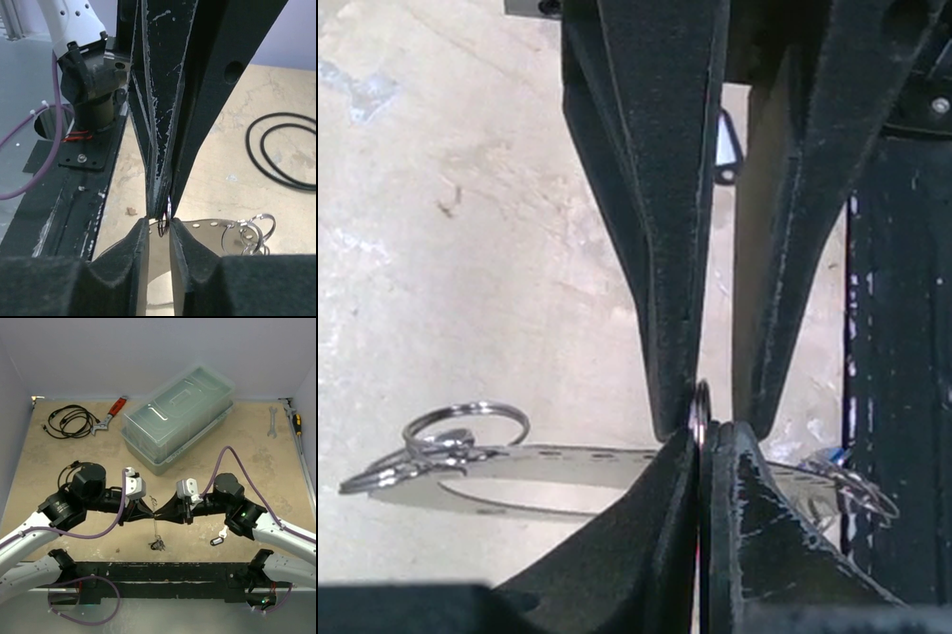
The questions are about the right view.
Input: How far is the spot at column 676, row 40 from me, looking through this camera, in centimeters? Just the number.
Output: 11
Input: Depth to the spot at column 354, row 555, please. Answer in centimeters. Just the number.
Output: 35
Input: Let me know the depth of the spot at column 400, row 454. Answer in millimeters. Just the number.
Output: 355
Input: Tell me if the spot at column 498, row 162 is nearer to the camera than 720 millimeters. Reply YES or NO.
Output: YES
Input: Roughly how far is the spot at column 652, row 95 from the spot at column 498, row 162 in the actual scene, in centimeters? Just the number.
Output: 31
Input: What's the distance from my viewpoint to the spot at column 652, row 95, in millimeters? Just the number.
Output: 118
